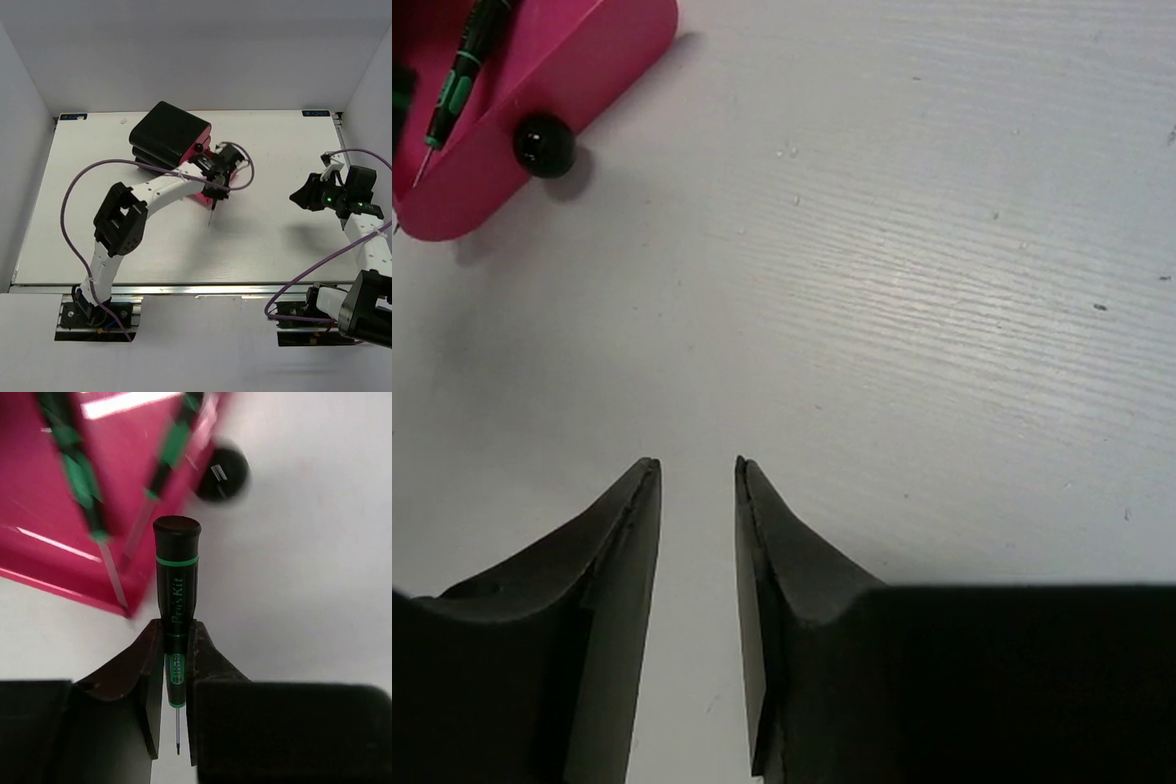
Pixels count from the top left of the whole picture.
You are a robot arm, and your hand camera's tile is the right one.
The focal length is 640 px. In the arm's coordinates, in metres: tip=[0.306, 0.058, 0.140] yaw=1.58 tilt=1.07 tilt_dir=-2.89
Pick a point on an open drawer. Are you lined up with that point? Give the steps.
Open drawer: at (553, 80)
Spot straight below the gripper: (831, 480)
Offset right in the image ≈ -0.116 m
Offset up in the image ≈ 0.181 m
Image right, in the arm's axes = (cos(yaw), sin(yaw)) = (cos(1.58), sin(1.58)) = (-0.009, 1.000)
Image up, in the arm's axes = (-sin(yaw), cos(yaw)) = (-1.000, -0.009)
Move = offset right · image right + offset up · image up = -0.116 · (-0.009, 1.000) + 0.181 · (-1.000, -0.009) = (-0.180, -0.118) m
Target = tip + move = (0.306, 0.058) + (-0.180, -0.118) = (0.126, -0.060) m
Length of the move = √((-0.180)² + (-0.118)²) = 0.215 m
Lined up (within 0.02 m)? 0.215 ≥ 0.02, so no
